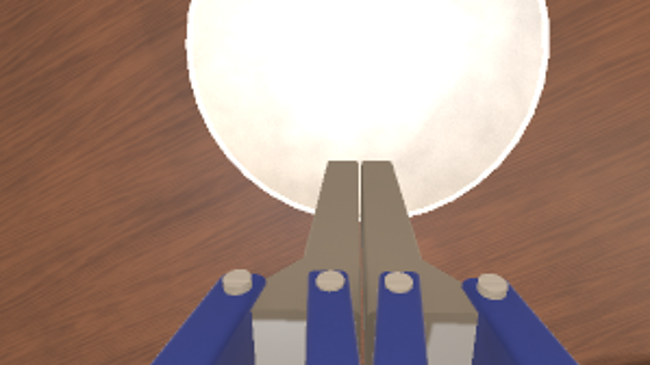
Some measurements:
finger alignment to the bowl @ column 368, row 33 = 0.7 centimetres right, 2.7 centimetres up
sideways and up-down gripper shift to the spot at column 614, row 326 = 19.1 centimetres right, 18.4 centimetres down
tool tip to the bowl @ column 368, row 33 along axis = 14.5 centimetres
